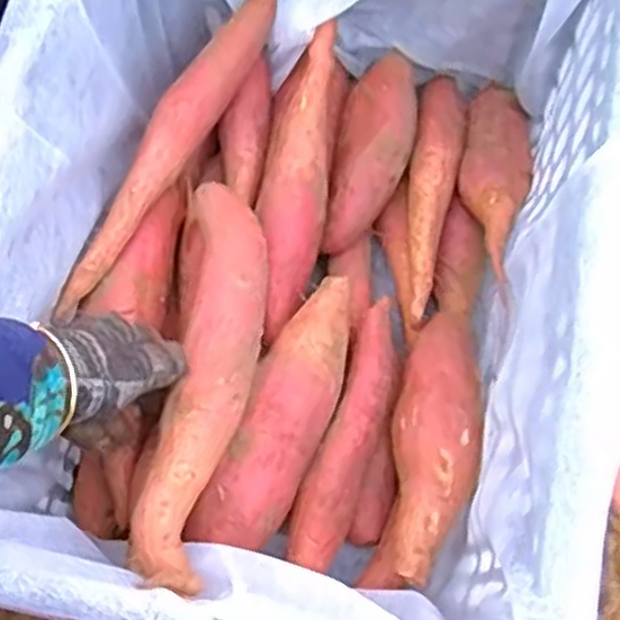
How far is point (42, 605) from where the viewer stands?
15.04 inches

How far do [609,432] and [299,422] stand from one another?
19.9 cm

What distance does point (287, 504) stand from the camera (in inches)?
22.44

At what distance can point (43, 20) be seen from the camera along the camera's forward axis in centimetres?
50.6

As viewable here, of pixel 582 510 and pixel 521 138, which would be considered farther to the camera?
pixel 521 138

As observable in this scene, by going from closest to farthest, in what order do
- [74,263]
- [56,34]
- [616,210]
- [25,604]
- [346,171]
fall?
[25,604]
[616,210]
[56,34]
[74,263]
[346,171]

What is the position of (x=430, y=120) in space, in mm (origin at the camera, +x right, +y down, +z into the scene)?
(89, -142, 697)

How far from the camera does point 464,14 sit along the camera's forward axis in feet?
2.119

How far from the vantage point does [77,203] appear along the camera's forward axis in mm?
573

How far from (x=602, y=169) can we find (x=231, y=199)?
0.242m

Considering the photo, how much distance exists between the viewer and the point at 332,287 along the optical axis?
61.3 cm

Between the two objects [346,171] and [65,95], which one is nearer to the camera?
[65,95]

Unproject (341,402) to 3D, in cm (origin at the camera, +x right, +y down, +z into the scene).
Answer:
(2.0, 6.5, 59.4)

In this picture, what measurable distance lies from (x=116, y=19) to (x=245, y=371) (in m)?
0.276

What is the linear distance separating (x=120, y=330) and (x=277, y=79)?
301mm

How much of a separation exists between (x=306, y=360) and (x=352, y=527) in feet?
0.417

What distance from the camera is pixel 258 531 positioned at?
1.829ft

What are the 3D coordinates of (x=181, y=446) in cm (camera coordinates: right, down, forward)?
(-7.8, 8.3, 50.6)

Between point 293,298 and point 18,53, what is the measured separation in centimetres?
24.9

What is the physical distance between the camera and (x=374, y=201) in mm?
671

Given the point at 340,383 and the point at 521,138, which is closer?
the point at 340,383

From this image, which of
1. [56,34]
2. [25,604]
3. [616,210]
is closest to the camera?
[25,604]

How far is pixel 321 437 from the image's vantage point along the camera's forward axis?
1.893 feet
